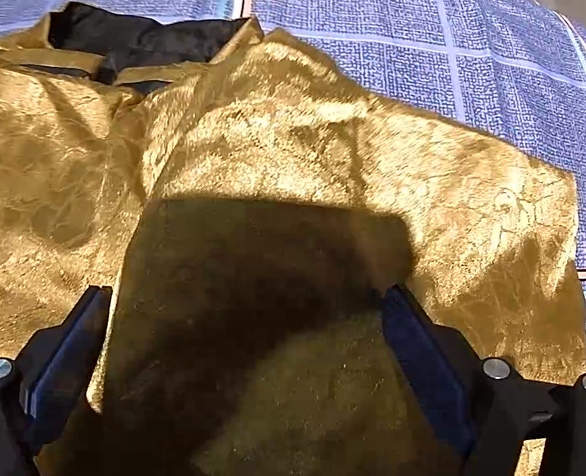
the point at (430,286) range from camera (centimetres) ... 14.6
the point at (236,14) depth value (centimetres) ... 23.2
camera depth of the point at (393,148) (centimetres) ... 15.2
